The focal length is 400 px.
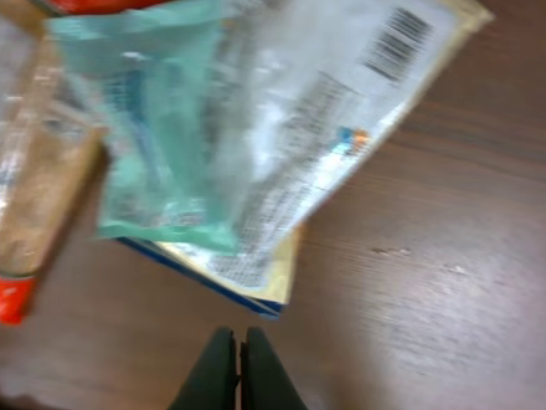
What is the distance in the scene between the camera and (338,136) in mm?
211

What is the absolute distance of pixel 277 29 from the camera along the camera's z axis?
0.192m

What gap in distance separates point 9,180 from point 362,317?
9.83 inches

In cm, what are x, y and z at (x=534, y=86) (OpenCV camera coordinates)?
(13.9, -6.3, 22.6)

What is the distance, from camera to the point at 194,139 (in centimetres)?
20.4

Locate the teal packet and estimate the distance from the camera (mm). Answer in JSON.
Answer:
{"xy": [153, 127], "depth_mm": 194}

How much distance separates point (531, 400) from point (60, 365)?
1.238ft

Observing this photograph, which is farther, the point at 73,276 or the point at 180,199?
the point at 73,276

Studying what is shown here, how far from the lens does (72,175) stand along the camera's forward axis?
23.9 centimetres

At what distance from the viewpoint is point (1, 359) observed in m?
0.342

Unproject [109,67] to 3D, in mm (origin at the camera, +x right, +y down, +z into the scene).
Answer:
(-77, -65, 182)

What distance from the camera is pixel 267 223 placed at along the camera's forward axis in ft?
0.758

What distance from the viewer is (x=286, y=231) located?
0.770 ft

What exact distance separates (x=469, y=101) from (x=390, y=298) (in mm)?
137

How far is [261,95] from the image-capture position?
8.00 inches

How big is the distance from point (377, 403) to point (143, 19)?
31.6 centimetres

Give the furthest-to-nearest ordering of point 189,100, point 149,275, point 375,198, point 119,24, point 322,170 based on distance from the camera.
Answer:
point 149,275 → point 375,198 → point 322,170 → point 189,100 → point 119,24

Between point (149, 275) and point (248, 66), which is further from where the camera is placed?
point (149, 275)
